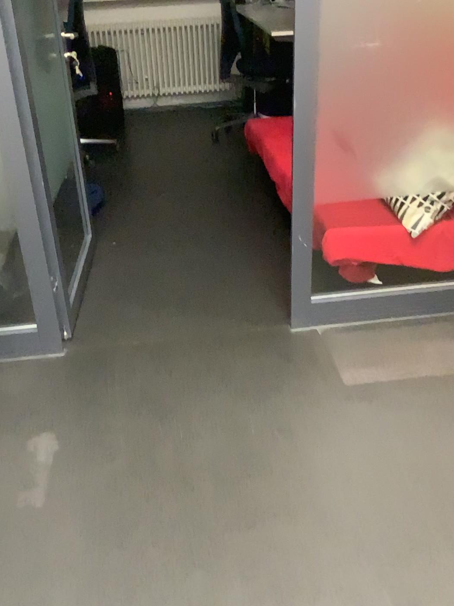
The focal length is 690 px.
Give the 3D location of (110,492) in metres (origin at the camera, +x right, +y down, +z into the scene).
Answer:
(-0.34, 0.55, 1.98)

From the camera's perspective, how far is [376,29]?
2236mm

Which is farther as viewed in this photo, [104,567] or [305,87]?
[305,87]

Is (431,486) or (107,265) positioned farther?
(107,265)

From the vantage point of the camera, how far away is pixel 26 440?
2199 mm

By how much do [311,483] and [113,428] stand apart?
68 centimetres

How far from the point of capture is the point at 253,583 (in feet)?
5.55

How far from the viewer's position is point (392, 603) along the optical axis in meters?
1.63

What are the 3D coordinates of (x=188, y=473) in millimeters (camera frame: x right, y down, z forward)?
(-114, 507, 2046)

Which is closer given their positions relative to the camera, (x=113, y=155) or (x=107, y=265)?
(x=107, y=265)

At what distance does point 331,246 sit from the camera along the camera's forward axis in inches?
107

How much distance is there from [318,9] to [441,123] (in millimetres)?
594

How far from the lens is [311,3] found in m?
2.19

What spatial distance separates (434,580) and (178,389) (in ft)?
3.53

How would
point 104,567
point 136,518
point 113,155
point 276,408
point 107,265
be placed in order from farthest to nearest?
point 113,155 → point 107,265 → point 276,408 → point 136,518 → point 104,567

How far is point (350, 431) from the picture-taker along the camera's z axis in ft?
7.16

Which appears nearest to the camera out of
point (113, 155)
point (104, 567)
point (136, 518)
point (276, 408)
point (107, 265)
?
point (104, 567)

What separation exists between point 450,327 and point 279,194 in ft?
3.93

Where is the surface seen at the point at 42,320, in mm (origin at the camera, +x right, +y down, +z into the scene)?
(-681, 66, 2536)

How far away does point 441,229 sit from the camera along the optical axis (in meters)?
2.69

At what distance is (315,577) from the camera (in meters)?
1.70

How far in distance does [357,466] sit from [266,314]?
3.12 ft

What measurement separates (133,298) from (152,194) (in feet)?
4.45
